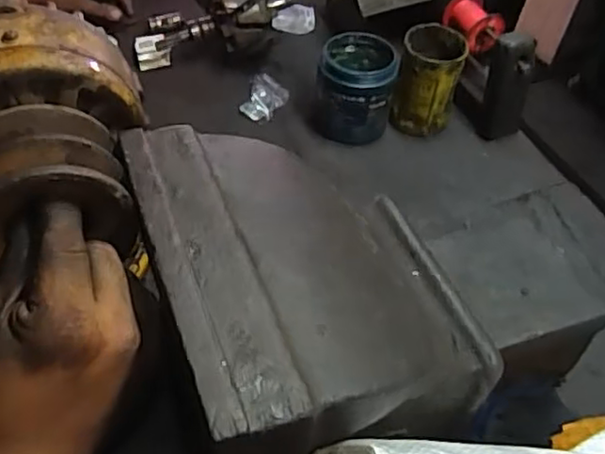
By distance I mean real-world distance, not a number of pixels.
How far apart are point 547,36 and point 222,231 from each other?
1.228m

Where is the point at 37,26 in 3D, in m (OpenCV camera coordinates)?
(-0.149, -0.112, 0.343)

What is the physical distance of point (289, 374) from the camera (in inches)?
11.02

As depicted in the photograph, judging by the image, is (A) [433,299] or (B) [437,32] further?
(B) [437,32]

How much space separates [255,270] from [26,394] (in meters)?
0.121

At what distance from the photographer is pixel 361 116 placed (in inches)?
30.00

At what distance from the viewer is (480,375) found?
392mm

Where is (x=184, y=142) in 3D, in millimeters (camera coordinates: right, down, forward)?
(-71, -50, 373)

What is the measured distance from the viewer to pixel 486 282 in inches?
18.79

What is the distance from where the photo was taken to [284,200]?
1.221ft

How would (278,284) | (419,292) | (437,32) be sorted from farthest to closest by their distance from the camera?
(437,32), (419,292), (278,284)

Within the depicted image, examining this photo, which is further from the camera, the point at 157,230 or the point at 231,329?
the point at 157,230

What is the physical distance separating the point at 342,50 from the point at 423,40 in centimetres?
10.0

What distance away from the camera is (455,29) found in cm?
78.8

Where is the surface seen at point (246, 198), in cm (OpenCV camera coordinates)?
(-3.3, -1.7, 35.9)

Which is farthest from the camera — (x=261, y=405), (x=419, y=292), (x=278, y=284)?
(x=419, y=292)

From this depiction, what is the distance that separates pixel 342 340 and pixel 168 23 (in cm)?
74.9

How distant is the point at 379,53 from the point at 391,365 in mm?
565

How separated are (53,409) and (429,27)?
65.1 centimetres

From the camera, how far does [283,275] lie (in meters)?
0.326

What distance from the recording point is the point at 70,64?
33.7 centimetres

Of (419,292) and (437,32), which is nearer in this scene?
(419,292)

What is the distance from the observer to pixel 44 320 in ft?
0.943
